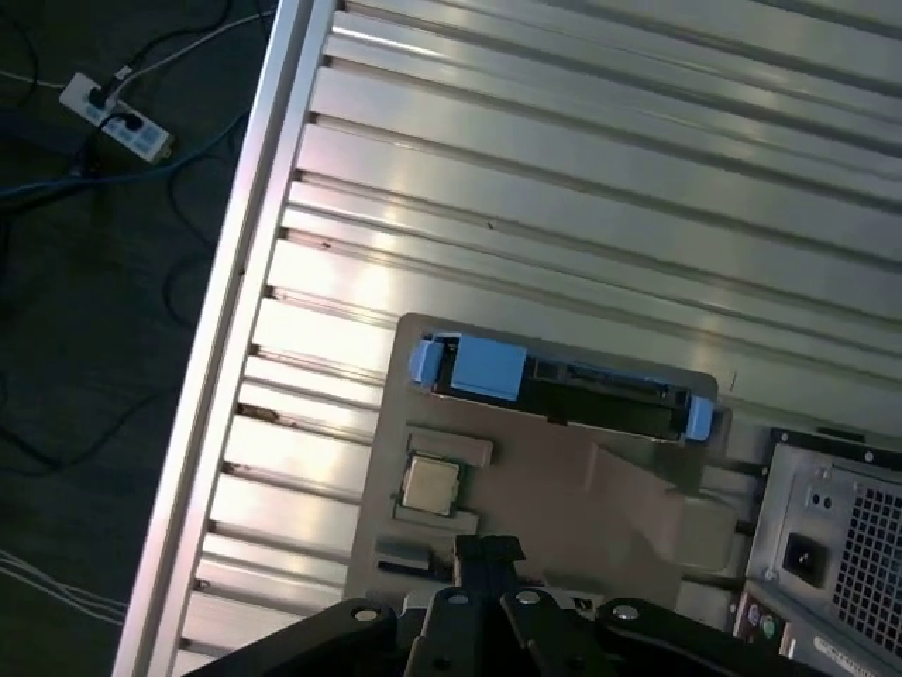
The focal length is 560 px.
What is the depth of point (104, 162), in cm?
118.4
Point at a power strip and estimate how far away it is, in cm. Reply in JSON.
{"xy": [148, 141], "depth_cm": 117.3}
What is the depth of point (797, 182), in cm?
38.0
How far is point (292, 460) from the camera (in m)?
0.37
